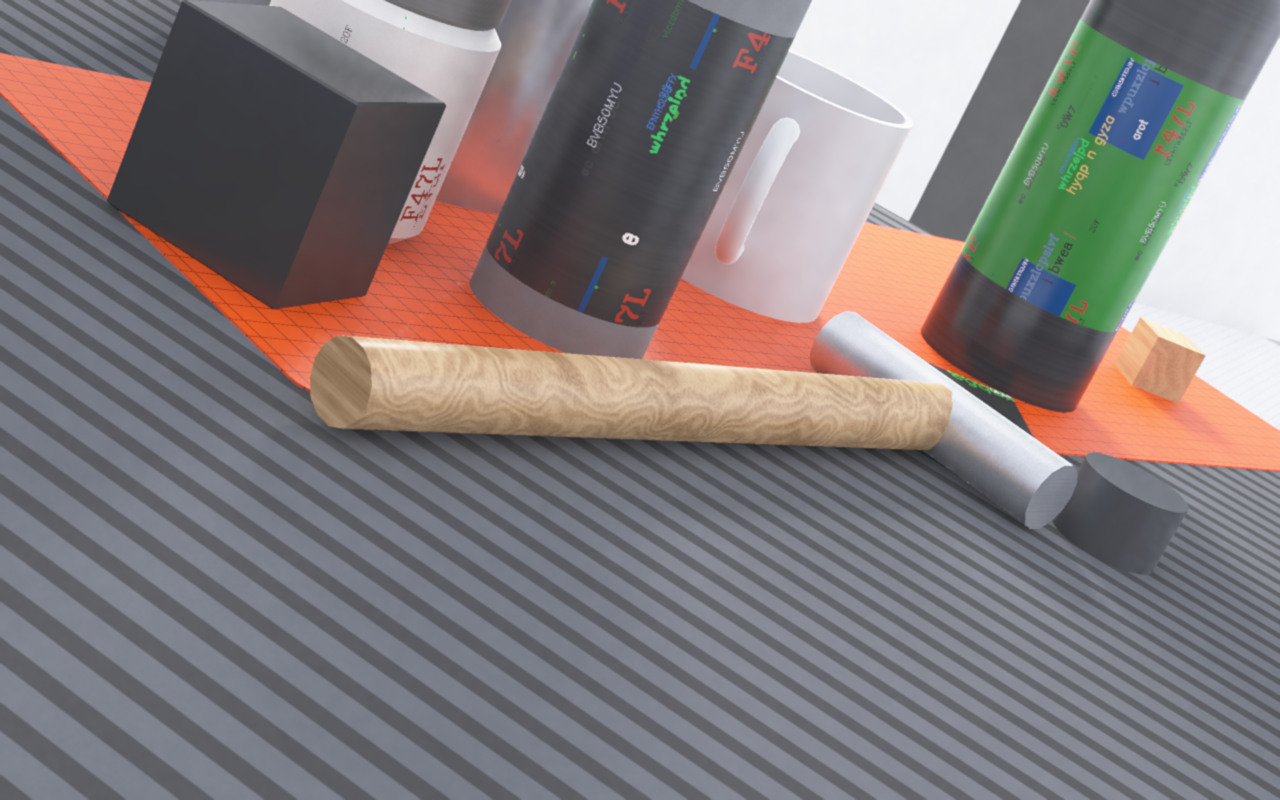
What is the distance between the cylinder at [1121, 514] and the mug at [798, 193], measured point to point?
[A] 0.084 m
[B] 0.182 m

[B] 0.182 m

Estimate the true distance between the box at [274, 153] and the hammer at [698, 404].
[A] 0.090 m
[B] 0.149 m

[B] 0.149 m

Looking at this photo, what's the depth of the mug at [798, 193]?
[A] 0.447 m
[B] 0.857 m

[B] 0.857 m

